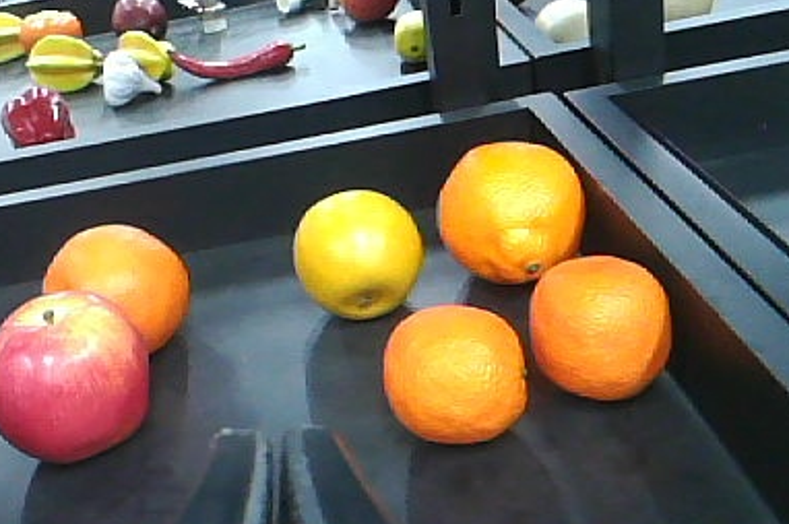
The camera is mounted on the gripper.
To grasp the orange seen at (453, 359), the gripper must open about 7.2 cm.
